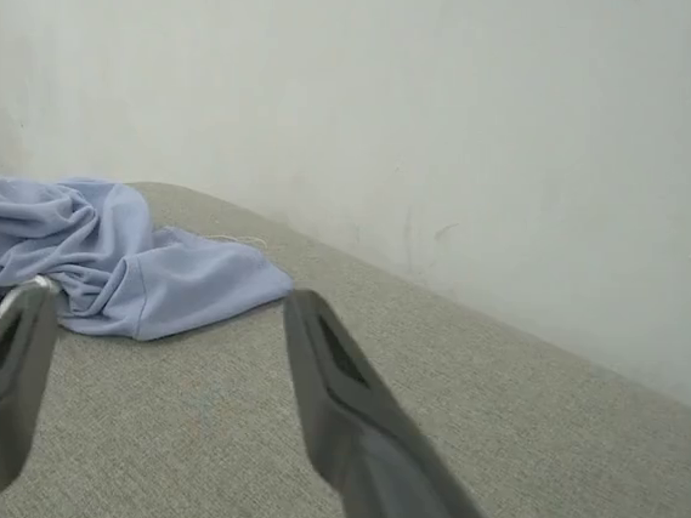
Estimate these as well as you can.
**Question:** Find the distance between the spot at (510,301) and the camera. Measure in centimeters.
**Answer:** 61.0 cm

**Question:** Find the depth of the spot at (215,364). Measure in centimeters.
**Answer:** 35.2 cm

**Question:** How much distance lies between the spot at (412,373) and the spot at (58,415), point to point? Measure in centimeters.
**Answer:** 20.6 cm

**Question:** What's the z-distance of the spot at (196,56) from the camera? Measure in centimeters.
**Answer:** 73.3 cm

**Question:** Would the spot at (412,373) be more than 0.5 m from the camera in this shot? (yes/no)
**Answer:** No

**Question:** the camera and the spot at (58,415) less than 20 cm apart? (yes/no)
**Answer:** No

